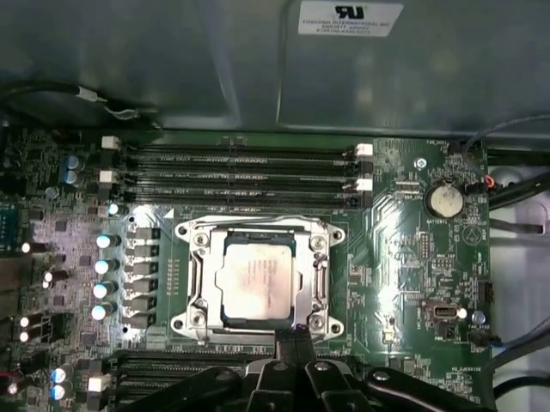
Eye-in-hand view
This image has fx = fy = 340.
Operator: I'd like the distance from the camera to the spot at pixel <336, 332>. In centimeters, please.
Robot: 20.3cm.
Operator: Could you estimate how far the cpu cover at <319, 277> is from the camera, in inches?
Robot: 7.9in.
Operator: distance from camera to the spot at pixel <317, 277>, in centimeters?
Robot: 20.0cm.
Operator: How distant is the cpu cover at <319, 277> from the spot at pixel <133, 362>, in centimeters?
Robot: 11.9cm.
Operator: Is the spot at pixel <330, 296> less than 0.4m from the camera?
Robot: Yes.
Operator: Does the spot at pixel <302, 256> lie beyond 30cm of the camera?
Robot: No.
